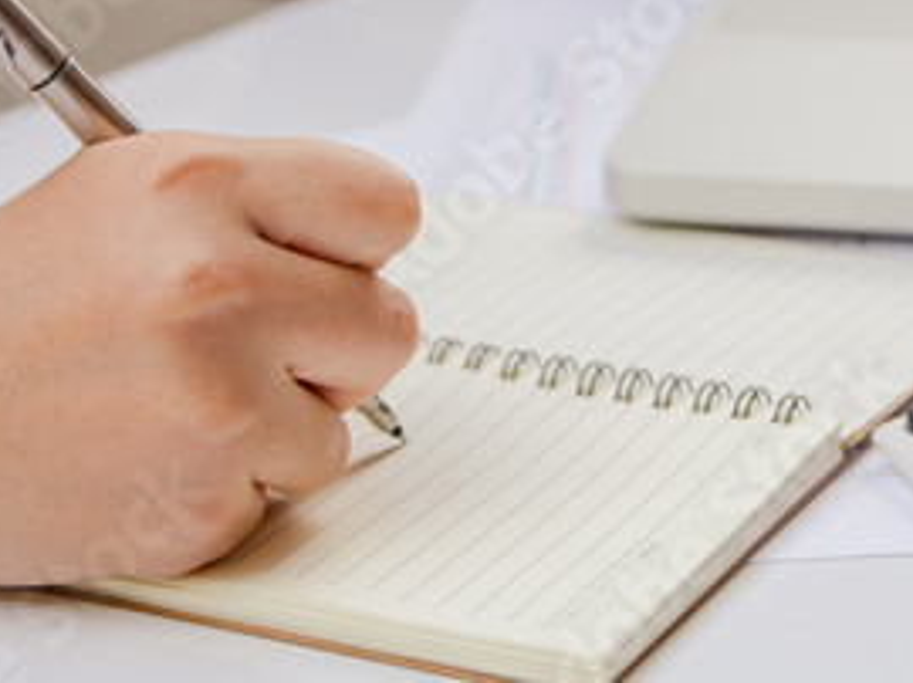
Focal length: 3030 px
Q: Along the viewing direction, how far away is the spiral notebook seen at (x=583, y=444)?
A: 20.6 inches
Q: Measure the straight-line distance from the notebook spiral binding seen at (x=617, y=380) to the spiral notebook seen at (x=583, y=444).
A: 0.9 inches
